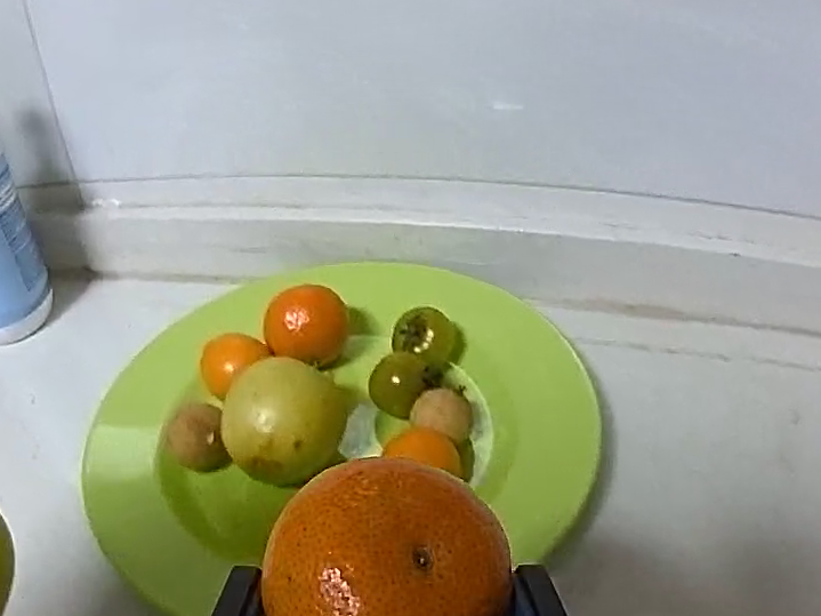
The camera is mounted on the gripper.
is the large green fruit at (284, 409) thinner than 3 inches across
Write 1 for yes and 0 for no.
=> 1
